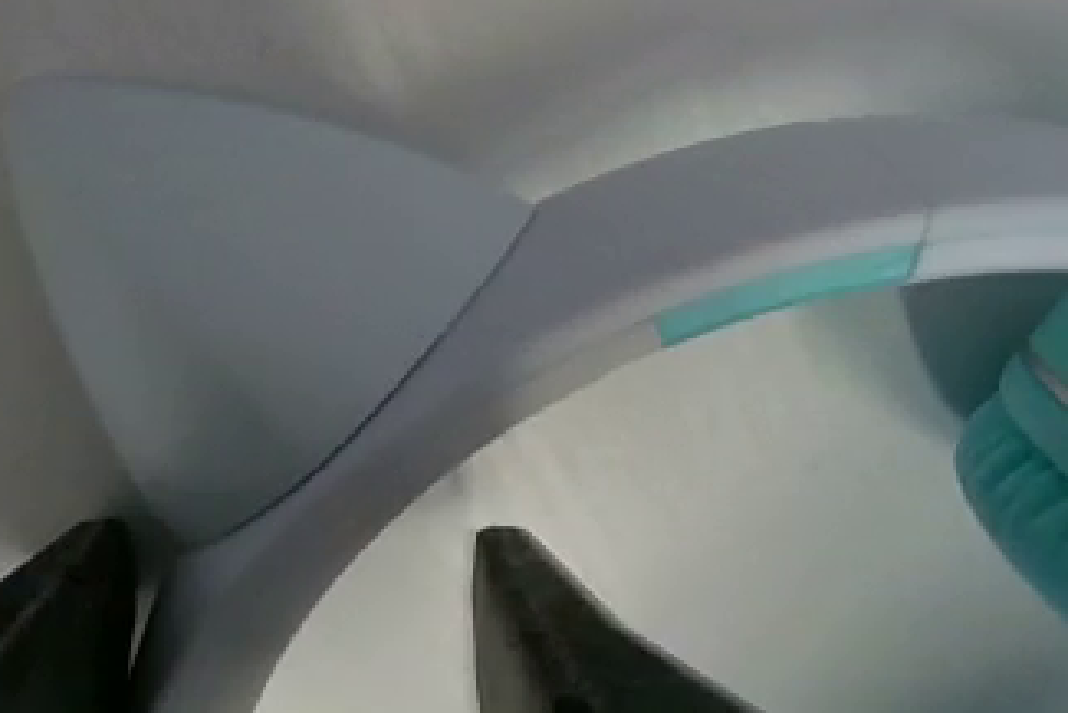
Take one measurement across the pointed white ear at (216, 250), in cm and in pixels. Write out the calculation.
Physical size: about 4.6 cm
Edges: (25, 86), (383, 395)
Size in the image = sqrt((383 - 25)^2 + (395 - 86)^2) = 473 px
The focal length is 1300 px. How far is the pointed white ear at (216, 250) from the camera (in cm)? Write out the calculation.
Distance = focal length * physical size / size in the image = 1300 * 4.6 / 473 = 12.6 cm
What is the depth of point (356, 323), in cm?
12.3
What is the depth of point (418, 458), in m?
0.120
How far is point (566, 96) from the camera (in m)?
0.138
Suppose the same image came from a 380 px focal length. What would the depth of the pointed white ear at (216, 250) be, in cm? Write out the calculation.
Distance = focal length * physical size / size in the image = 380 * 4.6 / 473 = 3.7 cm
